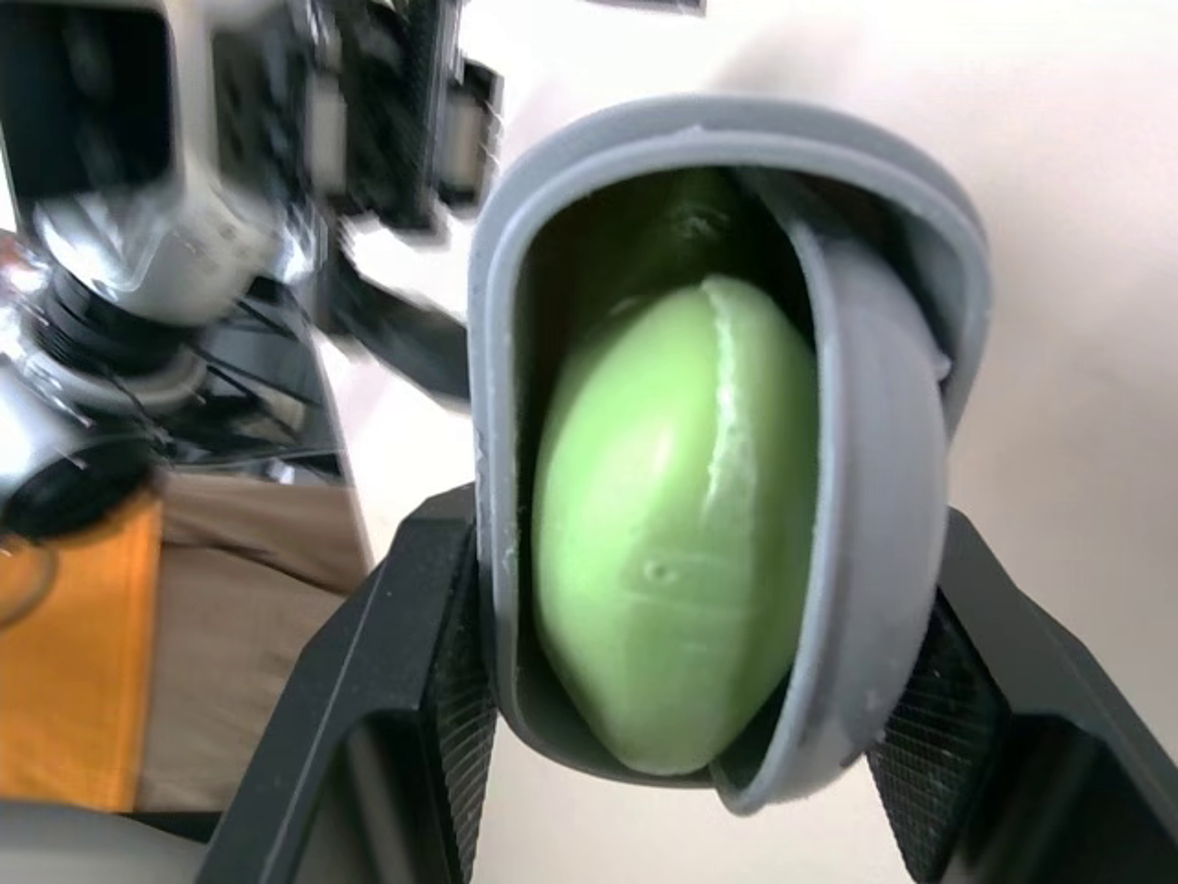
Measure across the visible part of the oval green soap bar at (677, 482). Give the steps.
Real size ≈ 4.4 cm
Edges: (648, 773), (697, 283)
Size in pixels = sqrt((697 - 648)^2 + (773 - 283)^2) = 492 px
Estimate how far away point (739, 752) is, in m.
0.066
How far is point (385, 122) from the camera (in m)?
0.154
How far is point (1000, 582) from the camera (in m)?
0.067
